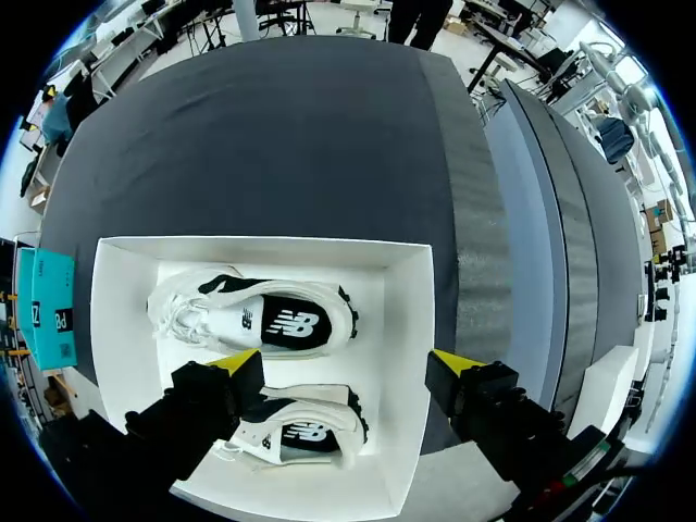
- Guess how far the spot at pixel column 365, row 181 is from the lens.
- 33.6 cm
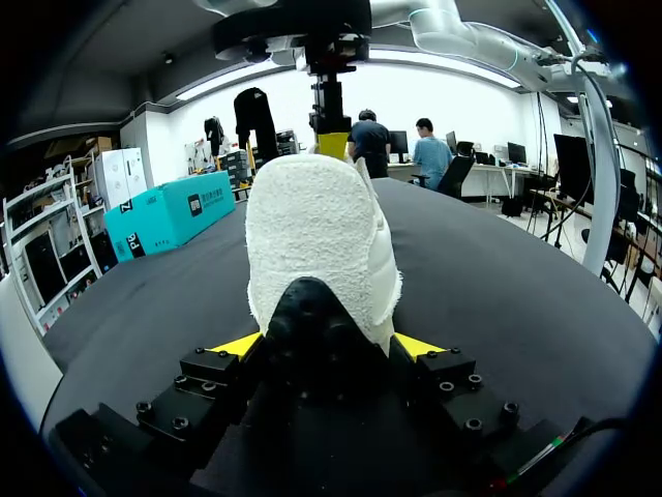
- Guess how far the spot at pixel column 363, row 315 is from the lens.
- 8.4 cm
